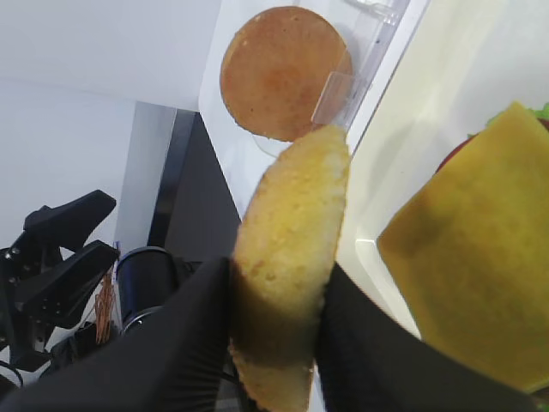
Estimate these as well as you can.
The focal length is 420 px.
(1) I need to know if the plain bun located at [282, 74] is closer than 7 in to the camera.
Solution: no
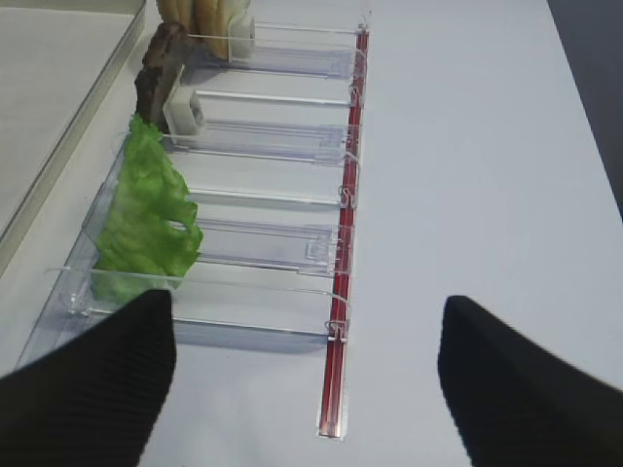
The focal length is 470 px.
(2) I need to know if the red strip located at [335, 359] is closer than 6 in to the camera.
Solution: no
